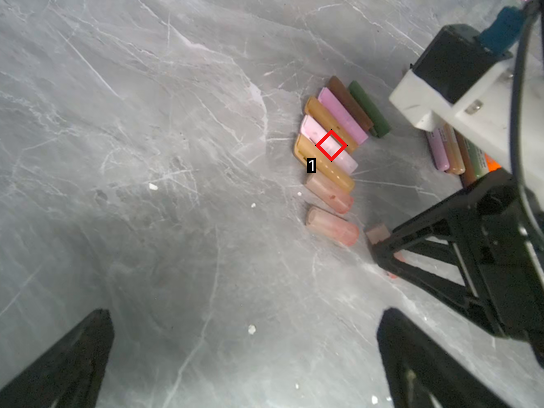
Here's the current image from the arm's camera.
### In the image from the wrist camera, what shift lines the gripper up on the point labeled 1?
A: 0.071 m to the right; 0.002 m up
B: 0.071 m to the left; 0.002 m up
A

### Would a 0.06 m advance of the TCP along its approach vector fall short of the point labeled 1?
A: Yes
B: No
A

